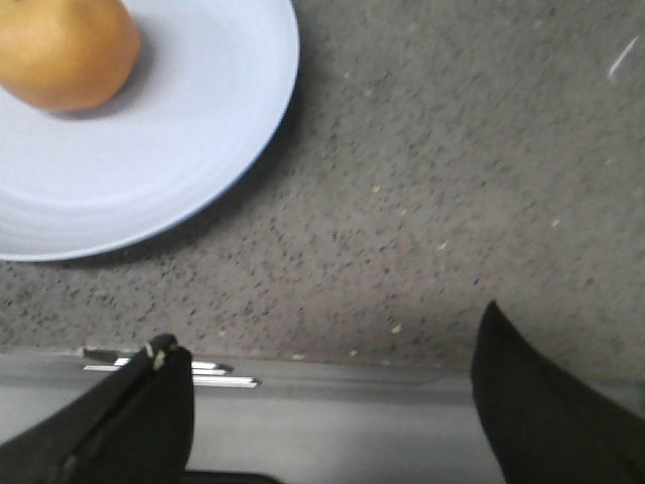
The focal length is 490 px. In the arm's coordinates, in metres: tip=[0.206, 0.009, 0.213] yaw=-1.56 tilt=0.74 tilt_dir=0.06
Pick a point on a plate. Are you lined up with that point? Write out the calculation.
Plate: at (102, 178)
Where the gripper would land if lowered straight down: (343, 395)
Offset right in the image ~ -0.120 m
Offset up in the image ~ 0.106 m
Image right, in the arm's axes = (cos(yaw), sin(yaw)) = (cos(-1.56), sin(-1.56)) = (0.011, -1.000)
Image up, in the arm's axes = (-sin(yaw), cos(yaw)) = (1.000, 0.011)
Move = offset right * image right + offset up * image up = -0.120 * (0.011, -1.000) + 0.106 * (1.000, 0.011) = (0.105, 0.121) m
Target = tip + move = (0.206, 0.009) + (0.105, 0.121) = (0.311, 0.130) m
Length of the move = sqrt(0.105**2 + 0.121**2) = 0.160 m
Lined up (within 0.02 m)? 0.160 >= 0.02, so no
